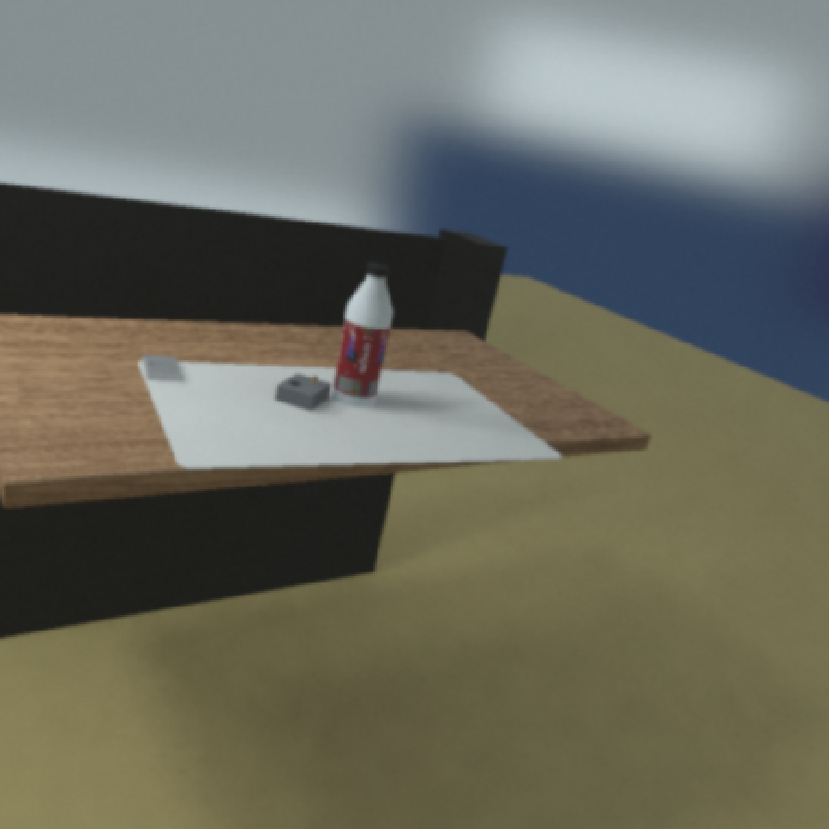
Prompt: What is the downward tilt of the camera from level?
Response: 21 degrees

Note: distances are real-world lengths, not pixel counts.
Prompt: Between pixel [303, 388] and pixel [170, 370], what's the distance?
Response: 18.3 centimeters

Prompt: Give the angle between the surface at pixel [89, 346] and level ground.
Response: 0 degrees

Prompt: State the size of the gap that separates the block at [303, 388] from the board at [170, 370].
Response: 12.7 centimeters

